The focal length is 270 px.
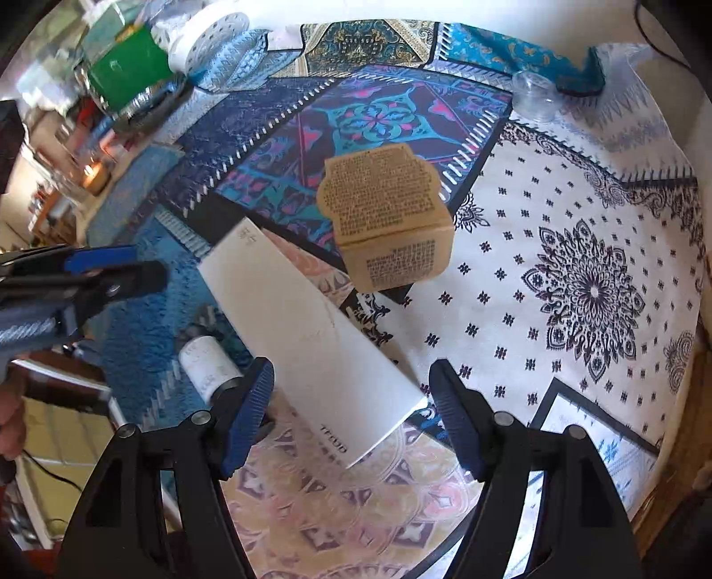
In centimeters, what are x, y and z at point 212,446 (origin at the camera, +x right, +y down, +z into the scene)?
(-3.9, 4.3, 6.3)

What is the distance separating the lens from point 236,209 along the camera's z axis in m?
0.202

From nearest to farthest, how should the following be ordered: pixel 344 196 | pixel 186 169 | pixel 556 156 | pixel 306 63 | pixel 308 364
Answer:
1. pixel 344 196
2. pixel 308 364
3. pixel 556 156
4. pixel 186 169
5. pixel 306 63

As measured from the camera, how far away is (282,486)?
4.73 inches

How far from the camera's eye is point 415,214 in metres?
0.087

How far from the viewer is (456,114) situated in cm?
19.5

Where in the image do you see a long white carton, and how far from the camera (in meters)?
(312, 339), 0.132 meters

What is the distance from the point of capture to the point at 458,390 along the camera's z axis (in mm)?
86

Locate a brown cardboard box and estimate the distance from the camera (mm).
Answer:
[392,232], 86 mm

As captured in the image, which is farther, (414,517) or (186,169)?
(186,169)

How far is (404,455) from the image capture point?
0.378ft

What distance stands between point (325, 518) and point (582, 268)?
21.0cm

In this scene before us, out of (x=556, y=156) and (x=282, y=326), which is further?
(x=556, y=156)

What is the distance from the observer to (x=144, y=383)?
0.539 ft

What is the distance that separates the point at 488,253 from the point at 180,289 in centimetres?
21.8

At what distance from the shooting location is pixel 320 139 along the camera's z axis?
21.3 cm

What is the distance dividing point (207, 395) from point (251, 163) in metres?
0.203

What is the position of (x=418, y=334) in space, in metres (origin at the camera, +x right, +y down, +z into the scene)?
(0.036, 0.020, 0.136)
